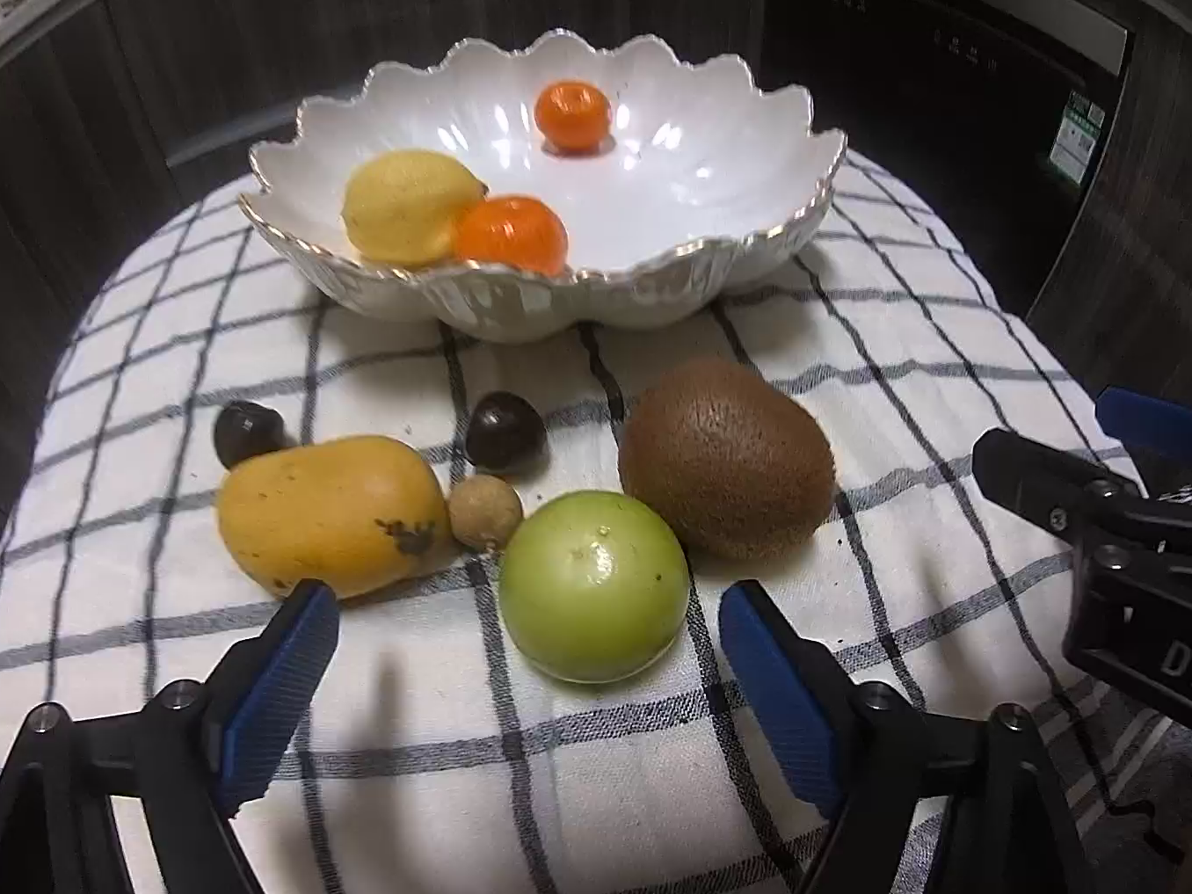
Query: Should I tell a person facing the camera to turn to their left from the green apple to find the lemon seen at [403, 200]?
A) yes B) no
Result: B)
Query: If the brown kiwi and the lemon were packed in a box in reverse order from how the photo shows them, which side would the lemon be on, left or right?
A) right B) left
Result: A)
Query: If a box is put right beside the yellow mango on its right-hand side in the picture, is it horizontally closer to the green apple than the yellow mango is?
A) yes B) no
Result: A)
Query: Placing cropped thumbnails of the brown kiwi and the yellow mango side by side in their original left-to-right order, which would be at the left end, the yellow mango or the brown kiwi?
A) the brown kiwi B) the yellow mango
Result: B)
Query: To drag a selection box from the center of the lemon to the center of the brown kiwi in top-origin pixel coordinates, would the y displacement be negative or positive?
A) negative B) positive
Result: B)
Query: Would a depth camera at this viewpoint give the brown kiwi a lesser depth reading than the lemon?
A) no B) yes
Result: B)
